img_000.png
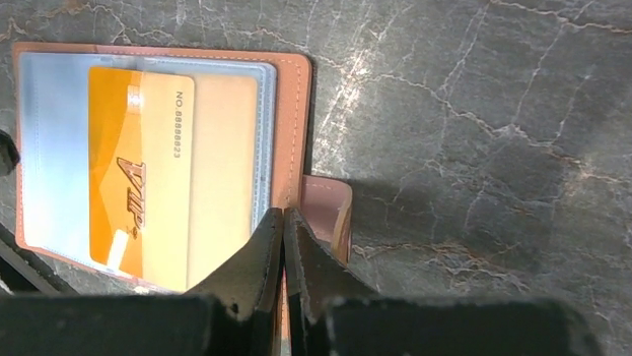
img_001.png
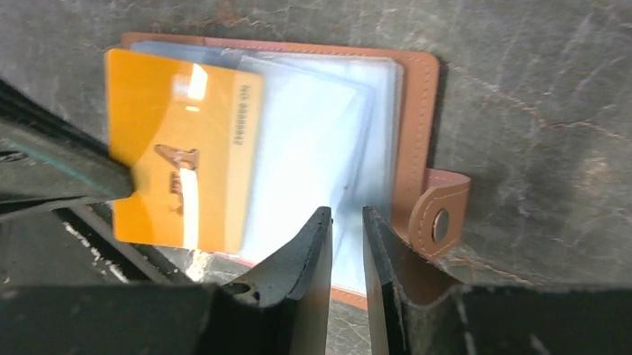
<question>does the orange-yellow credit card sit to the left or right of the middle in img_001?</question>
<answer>Left.</answer>
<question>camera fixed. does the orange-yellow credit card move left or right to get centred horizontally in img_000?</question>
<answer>Right.</answer>
